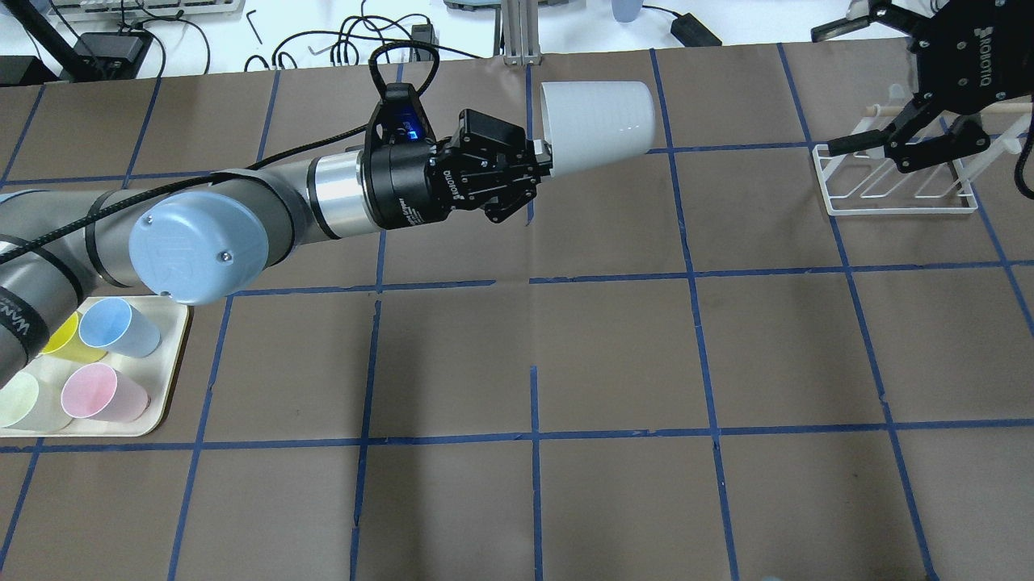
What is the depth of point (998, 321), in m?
0.82
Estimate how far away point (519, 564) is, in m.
0.72
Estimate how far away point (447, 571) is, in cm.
72.0
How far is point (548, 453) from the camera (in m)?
0.77
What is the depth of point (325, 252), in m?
0.93
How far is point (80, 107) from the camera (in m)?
1.10
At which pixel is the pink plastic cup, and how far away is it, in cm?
(93, 390), 80.5 cm
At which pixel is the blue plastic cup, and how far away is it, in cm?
(113, 324), 85.0 cm
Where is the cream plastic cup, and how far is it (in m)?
(44, 411), 0.778 m
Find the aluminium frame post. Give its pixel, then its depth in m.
(521, 31), 0.997 m
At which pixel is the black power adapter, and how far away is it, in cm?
(689, 30), 115.5 cm
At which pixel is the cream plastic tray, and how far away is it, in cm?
(157, 372), 85.2 cm
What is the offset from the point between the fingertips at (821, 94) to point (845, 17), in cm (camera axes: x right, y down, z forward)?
-0.4, -4.2, -4.0
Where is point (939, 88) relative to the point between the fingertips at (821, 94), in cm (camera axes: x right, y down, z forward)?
6.5, 0.9, -3.8
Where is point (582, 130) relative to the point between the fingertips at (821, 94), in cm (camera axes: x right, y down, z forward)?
-19.1, 3.2, -1.5
